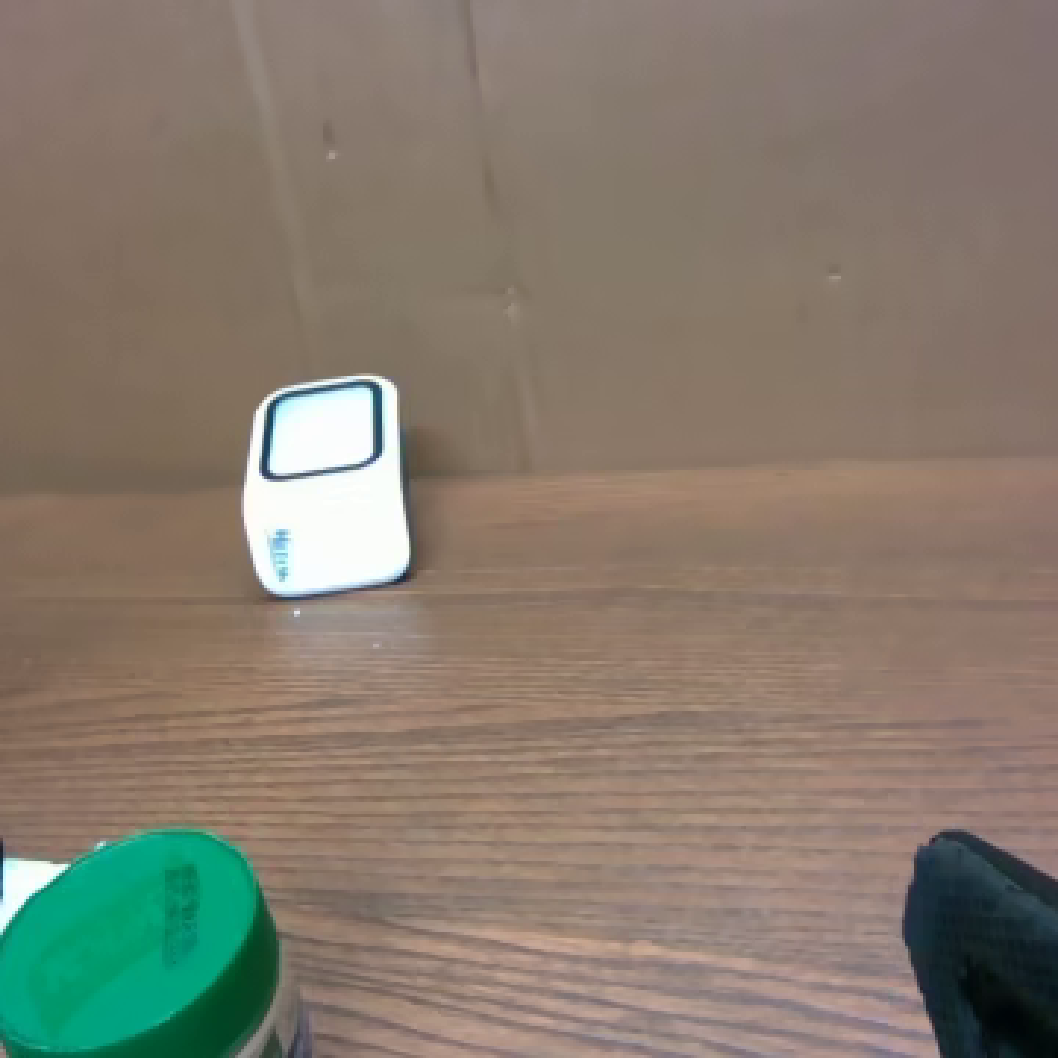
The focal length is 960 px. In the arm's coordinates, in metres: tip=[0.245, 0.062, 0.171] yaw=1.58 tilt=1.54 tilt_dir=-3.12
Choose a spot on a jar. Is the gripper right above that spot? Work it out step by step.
Jar: at (133, 968)
Where the gripper would land: below the picture
Error right in the picture ≈ -0.092 m
Error up in the picture ≈ 0.079 m
Picture right, in the arm's axes = (cos(yaw), sin(yaw)) = (cos(1.58), sin(1.58)) = (-0.009, 1.000)
Picture up, in the arm's axes = (-sin(yaw), cos(yaw)) = (-1.000, -0.009)
Move = error right × picture right + error up × picture up = -0.092 × (-0.009, 1.000) + 0.079 × (-1.000, -0.009) = (-0.078, -0.093) m
New position = tip + move = (0.245, 0.062) + (-0.078, -0.093) = (0.167, -0.031) m
Distance to move = √((-0.078)² + (-0.093)²) = 0.121 m
Lined up (within 0.02 m)? 0.121 ≥ 0.02, so no
